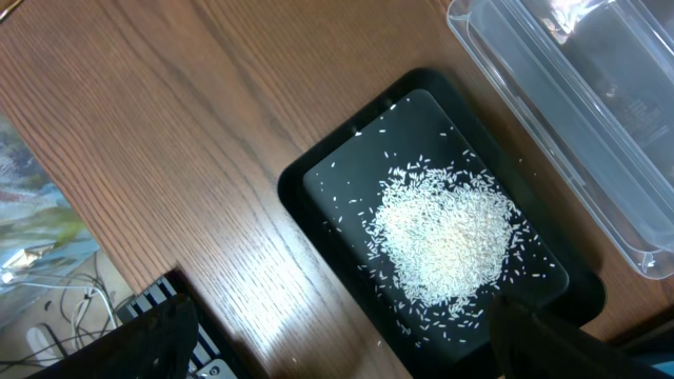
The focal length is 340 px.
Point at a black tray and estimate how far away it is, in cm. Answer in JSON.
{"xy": [417, 121], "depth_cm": 34.2}
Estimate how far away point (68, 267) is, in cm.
105.1
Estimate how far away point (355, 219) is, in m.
0.356
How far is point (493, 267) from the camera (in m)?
0.341
